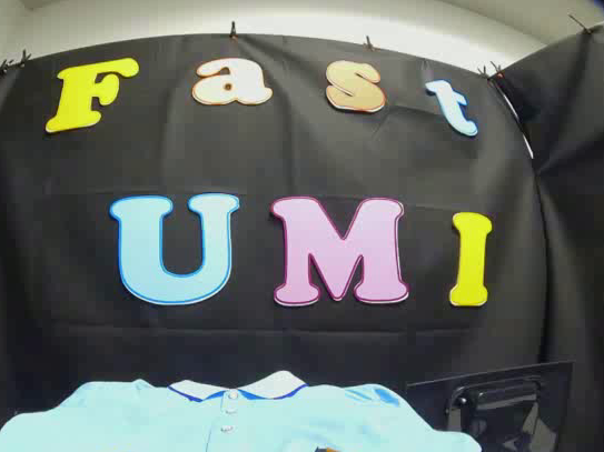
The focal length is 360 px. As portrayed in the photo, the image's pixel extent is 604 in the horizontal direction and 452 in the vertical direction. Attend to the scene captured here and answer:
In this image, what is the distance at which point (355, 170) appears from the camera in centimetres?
97.4

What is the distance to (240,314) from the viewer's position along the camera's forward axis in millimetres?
826

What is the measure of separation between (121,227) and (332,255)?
0.533m

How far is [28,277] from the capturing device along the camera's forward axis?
71.5 cm

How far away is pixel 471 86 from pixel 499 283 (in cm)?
85.3

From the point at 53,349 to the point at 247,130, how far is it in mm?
843

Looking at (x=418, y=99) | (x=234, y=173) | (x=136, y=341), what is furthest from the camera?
(x=418, y=99)

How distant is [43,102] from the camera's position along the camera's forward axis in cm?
83.8

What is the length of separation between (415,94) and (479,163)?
1.072 feet

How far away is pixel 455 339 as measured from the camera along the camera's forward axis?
92.0cm

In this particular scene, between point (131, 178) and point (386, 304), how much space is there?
0.759 m

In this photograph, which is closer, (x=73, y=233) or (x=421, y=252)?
(x=73, y=233)

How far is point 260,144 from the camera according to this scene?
941 millimetres

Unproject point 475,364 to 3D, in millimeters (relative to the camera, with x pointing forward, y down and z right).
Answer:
(913, 433, 549)

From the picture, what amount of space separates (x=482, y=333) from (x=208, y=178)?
924mm

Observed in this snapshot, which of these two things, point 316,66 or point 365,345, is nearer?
point 365,345

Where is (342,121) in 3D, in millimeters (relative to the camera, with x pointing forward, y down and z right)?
(1009, -355, 127)

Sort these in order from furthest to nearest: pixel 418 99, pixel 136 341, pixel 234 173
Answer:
pixel 418 99 > pixel 234 173 > pixel 136 341

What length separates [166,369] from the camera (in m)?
0.756

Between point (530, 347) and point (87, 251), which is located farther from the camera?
point (530, 347)

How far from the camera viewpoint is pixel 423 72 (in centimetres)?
114.2

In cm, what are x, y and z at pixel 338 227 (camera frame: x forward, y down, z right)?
(92.4, 0.1, 9.5)

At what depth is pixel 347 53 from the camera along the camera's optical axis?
1.098m
